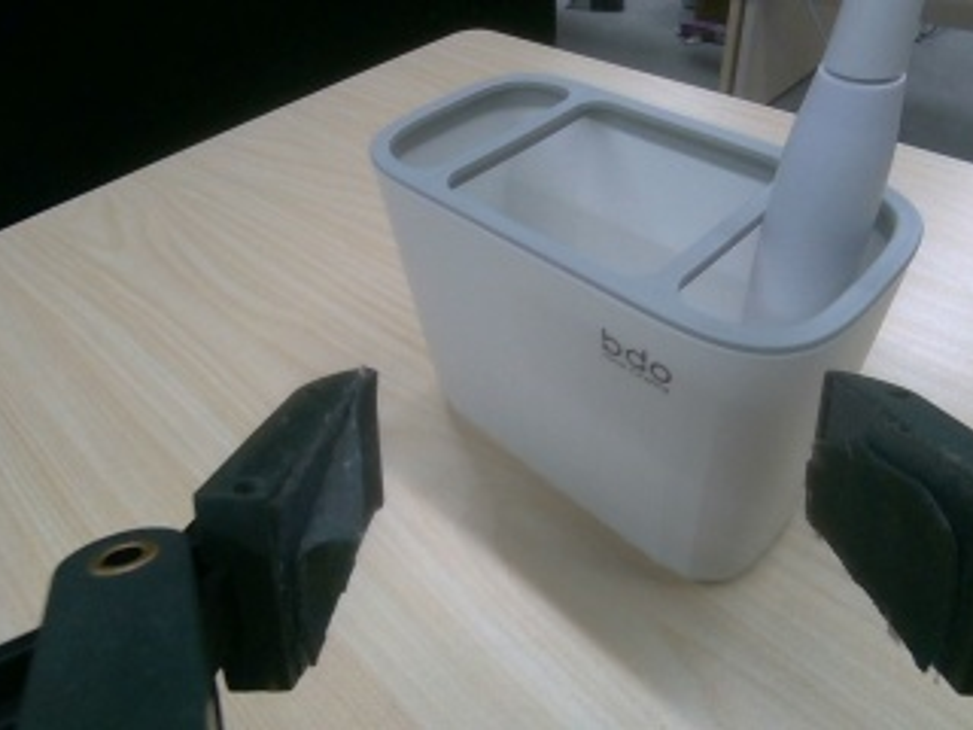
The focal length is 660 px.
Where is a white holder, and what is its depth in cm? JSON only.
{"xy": [606, 366], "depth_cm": 16.5}
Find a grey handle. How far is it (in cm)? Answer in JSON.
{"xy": [825, 168], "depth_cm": 13.7}
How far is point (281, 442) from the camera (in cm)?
7.6
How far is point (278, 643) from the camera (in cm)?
6.8
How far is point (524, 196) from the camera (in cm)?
24.3
